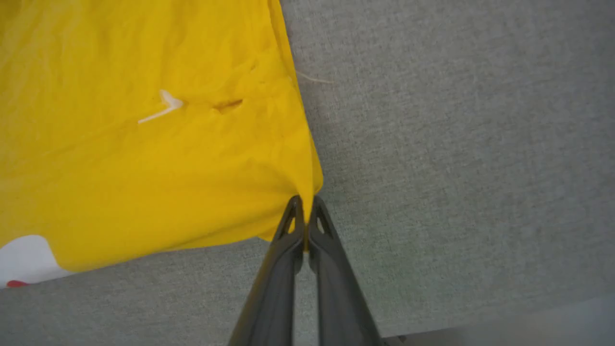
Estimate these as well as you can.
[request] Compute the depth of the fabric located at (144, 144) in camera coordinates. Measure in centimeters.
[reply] 13.5 centimeters
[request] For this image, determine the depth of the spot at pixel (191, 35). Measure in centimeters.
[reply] 13.4 centimeters
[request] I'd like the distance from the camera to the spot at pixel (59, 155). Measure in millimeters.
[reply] 144 millimeters
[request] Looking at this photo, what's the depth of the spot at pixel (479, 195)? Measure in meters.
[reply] 0.117 meters
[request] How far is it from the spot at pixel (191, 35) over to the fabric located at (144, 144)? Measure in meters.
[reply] 0.069 meters
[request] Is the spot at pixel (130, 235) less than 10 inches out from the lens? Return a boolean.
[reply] True
